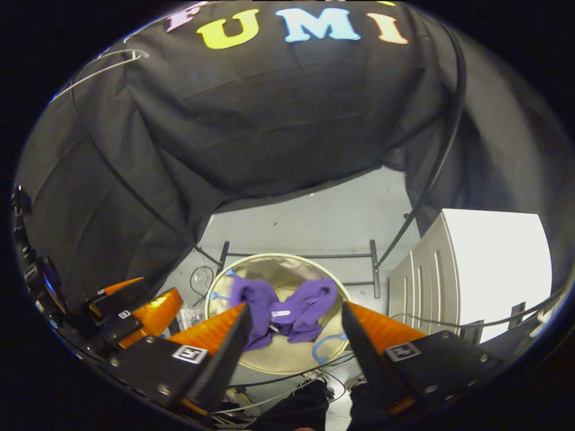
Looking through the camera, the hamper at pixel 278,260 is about 48.1 centimetres away.
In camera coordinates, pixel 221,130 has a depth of 85.3 centimetres.
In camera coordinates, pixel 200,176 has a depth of 106.6 centimetres.
